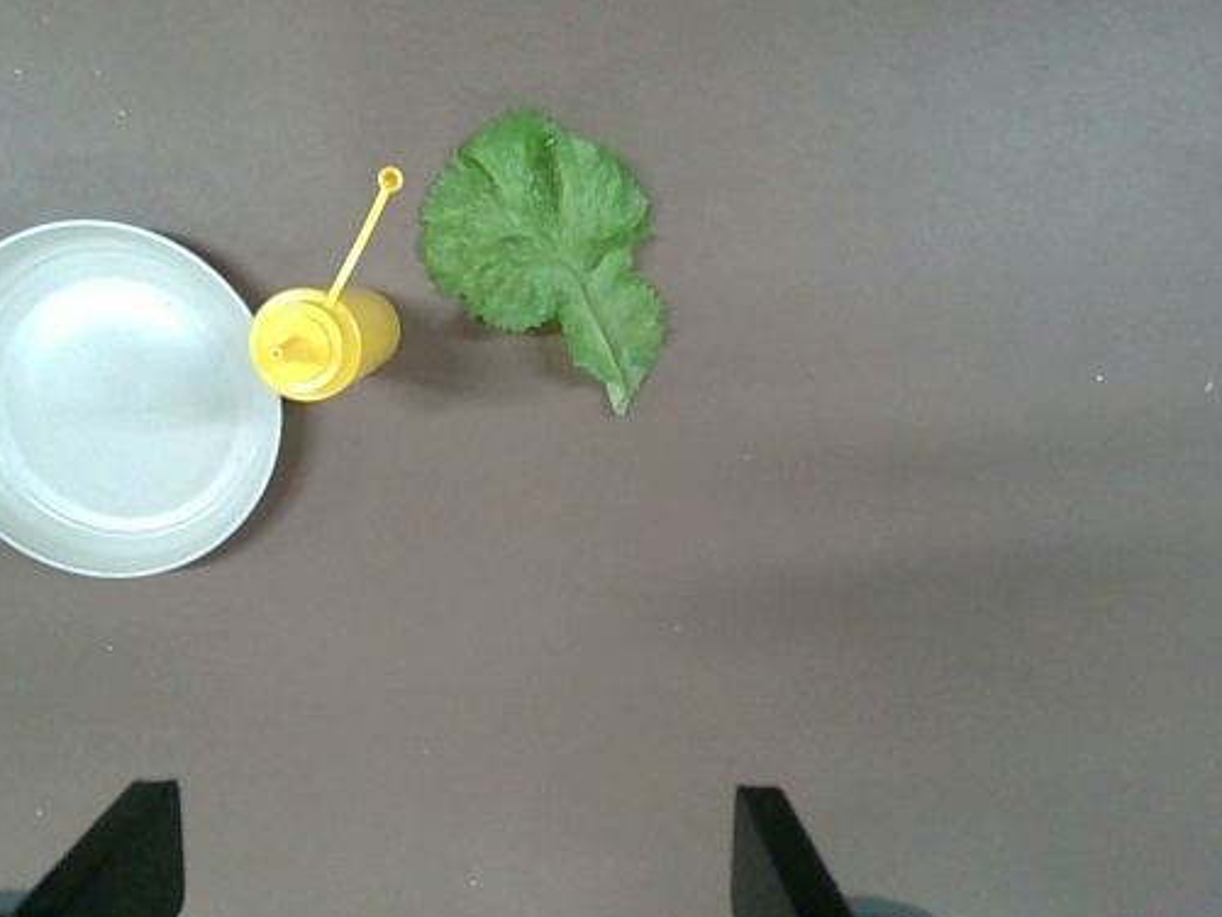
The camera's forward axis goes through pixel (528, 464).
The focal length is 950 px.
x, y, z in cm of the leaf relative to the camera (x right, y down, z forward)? [0.4, -13.6, 50.6]
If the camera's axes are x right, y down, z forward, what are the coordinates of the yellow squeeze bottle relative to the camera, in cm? [-8.6, -5.1, 38.8]
